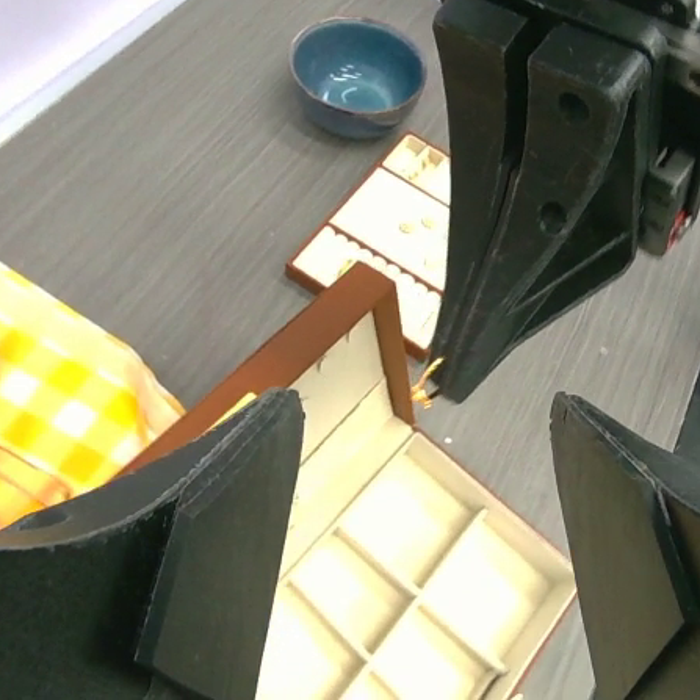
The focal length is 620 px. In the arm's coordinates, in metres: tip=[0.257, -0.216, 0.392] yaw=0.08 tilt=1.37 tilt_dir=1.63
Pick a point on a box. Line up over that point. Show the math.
Box: pixel (422, 591)
Where the gripper would land: (364, 575)
Offset right in the image ≈ 0.043 m
Offset up in the image ≈ -0.011 m
Image right, in the arm's axes = (cos(yaw), sin(yaw)) = (cos(0.08), sin(0.08)) = (0.997, 0.080)
Image up, in the arm's axes = (-sin(yaw), cos(yaw)) = (-0.080, 0.997)
Move = offset right · image right + offset up · image up = 0.043 · (0.997, 0.080) + (-0.011) · (-0.080, 0.997) = (0.044, -0.008) m
New position = tip + move = (0.257, -0.216) + (0.044, -0.008) = (0.301, -0.224) m
Length of the move = √(0.044² + (-0.008)²) = 0.045 m
Lined up before the move (within 0.02 m)? 0.045 ≥ 0.02, so no
